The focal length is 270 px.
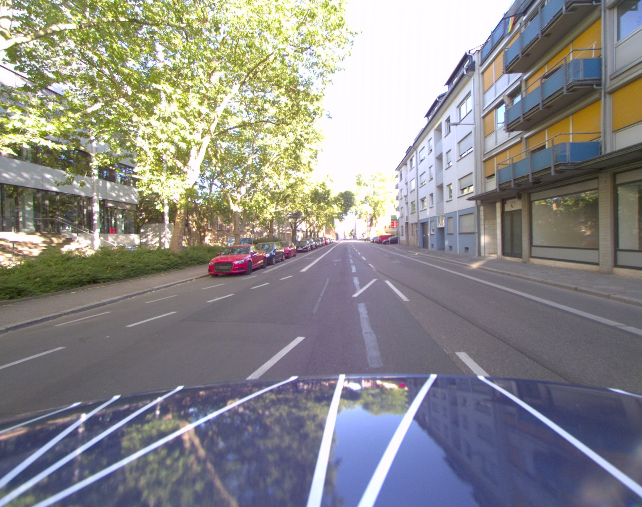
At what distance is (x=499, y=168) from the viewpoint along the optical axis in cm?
1175

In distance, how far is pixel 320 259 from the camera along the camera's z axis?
69.5ft

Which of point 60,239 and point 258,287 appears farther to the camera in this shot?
point 60,239

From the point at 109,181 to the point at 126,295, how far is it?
22.8 metres

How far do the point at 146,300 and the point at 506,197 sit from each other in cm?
1669

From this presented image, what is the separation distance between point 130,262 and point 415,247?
28.3m

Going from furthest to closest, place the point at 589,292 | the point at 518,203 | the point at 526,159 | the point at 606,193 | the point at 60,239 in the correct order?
the point at 60,239
the point at 518,203
the point at 526,159
the point at 606,193
the point at 589,292

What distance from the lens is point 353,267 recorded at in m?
14.7

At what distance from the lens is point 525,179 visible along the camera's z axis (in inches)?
397

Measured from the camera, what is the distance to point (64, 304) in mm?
8191

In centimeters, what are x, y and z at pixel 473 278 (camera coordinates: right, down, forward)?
(607, 98, 1020)

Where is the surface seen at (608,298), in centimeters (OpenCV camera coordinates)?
(722, 113, 621)

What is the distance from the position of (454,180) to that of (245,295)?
18828 millimetres

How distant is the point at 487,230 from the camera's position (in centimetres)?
1594

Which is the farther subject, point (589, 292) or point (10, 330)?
point (589, 292)

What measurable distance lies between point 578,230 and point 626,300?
308 inches

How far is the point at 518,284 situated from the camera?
8.83m

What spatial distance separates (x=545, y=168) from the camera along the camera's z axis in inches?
353

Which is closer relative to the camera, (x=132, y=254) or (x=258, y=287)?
(x=258, y=287)

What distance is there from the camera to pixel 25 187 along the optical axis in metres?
19.7

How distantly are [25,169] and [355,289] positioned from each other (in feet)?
80.5

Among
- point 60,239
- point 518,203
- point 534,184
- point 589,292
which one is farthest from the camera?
point 60,239

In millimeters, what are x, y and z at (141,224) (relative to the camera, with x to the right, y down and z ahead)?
(-24144, -4082, 38918)
